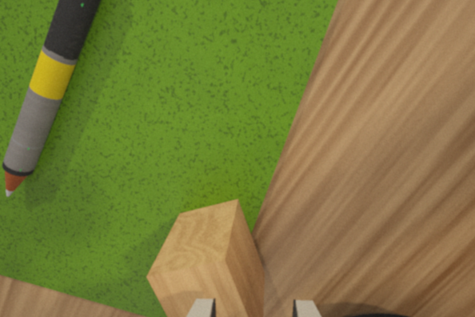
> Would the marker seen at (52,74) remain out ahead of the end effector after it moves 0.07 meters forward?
No
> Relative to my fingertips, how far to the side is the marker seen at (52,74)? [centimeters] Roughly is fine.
7 centimeters left.
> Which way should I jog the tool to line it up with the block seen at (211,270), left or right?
Pretty sure it's left.
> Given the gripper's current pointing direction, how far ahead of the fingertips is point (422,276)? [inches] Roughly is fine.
Estimated 2 inches.
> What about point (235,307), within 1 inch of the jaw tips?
Yes
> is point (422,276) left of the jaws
No
